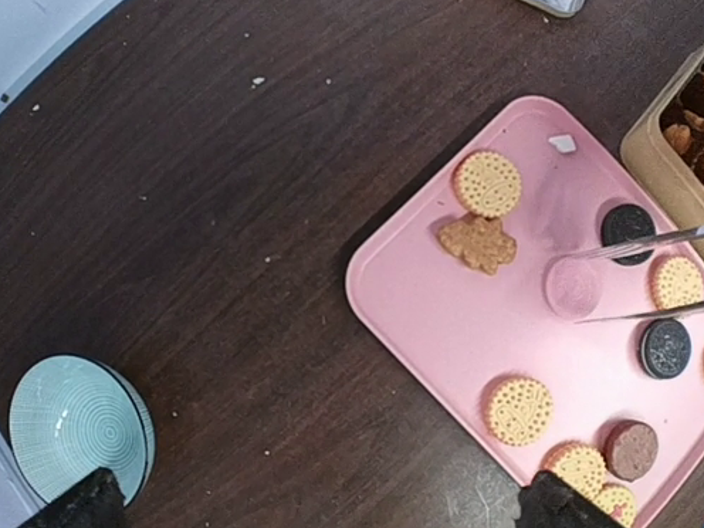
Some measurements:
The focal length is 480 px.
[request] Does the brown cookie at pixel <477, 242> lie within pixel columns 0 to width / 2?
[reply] no
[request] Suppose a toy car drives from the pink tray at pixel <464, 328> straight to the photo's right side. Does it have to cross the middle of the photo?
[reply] no
